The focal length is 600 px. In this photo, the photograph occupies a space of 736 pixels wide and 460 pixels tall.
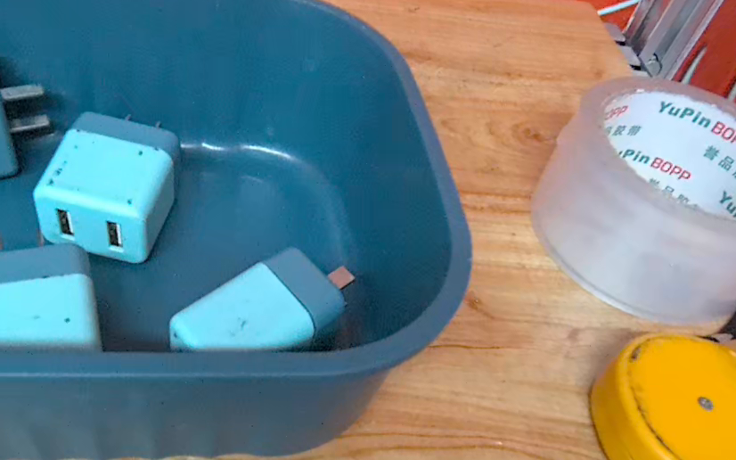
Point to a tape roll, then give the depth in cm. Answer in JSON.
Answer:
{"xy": [676, 208], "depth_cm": 24.0}

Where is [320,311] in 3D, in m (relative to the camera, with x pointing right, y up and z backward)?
(-0.014, -0.022, -0.166)

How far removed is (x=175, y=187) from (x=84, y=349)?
0.282 feet

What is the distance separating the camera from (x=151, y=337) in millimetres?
194

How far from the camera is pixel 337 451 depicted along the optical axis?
0.18m

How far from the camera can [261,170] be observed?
0.870ft

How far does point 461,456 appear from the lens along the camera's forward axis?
196mm

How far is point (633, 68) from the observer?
1.515 ft

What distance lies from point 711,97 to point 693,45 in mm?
196

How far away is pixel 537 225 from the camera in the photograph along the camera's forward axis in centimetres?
28.6

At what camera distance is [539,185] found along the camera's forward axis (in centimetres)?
29.3

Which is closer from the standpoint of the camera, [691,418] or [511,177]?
[691,418]

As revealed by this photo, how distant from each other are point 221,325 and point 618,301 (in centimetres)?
17.5

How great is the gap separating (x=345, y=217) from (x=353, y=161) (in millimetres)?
22

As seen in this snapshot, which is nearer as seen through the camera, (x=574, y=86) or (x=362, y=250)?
(x=362, y=250)

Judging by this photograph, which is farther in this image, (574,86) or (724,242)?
(574,86)

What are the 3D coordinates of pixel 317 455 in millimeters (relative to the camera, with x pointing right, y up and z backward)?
(-16, -67, -183)

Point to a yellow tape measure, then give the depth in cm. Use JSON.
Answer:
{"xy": [705, 440], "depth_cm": 19.9}

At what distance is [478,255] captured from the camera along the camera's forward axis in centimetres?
26.5
